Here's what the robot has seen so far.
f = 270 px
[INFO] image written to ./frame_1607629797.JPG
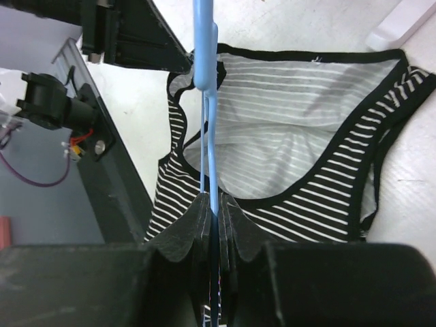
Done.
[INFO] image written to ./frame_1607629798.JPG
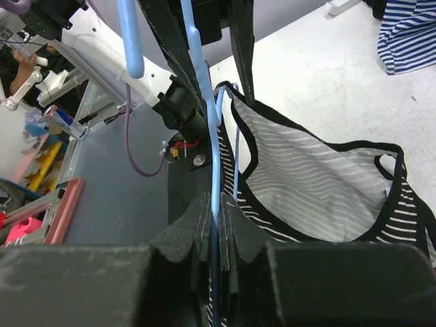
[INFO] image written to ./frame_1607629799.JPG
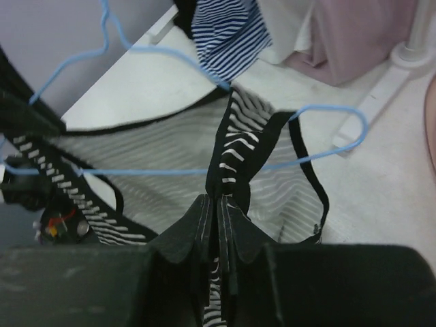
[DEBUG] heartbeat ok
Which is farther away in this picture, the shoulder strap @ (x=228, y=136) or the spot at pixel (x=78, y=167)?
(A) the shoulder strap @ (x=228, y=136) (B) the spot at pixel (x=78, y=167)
(B)
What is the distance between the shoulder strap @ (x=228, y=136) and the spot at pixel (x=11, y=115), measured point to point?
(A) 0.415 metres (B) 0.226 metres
(B)
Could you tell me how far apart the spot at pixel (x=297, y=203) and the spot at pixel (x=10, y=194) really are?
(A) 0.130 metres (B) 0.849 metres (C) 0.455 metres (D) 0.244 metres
(C)
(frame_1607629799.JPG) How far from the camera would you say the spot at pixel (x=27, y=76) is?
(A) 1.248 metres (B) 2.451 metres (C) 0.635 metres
(C)
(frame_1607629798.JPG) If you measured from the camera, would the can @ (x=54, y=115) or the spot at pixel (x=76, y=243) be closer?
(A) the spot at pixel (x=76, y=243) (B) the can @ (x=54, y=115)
(A)
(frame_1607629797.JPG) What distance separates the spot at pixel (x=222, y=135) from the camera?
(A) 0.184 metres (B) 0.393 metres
(B)
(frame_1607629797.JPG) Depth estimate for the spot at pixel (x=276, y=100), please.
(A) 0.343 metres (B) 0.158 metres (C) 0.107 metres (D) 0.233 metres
(A)
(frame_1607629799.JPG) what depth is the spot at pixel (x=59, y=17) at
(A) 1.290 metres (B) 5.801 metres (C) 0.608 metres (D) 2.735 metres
(C)
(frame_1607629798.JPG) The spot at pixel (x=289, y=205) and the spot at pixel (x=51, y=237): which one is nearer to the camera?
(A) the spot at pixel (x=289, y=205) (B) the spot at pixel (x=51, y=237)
(A)
